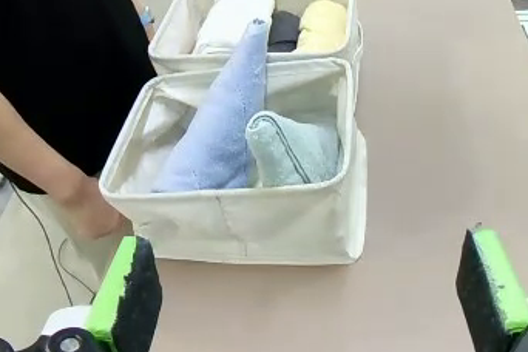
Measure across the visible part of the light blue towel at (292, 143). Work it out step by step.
Real span ~ 6.4 cm
Edges: (292, 121), (292, 184)
Apparent span = 184 - 121 = 63 px
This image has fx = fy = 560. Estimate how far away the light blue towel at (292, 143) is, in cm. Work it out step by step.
Distance from the camera = focal length * real span / apparent span = 560 * 6.4 / 63 = 56.9 cm
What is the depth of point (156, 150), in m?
0.755
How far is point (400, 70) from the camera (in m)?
0.875
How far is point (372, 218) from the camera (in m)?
0.666
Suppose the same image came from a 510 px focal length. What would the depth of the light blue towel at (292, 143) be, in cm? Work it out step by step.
Distance from the camera = focal length * real span / apparent span = 510 * 6.4 / 63 = 51.8 cm
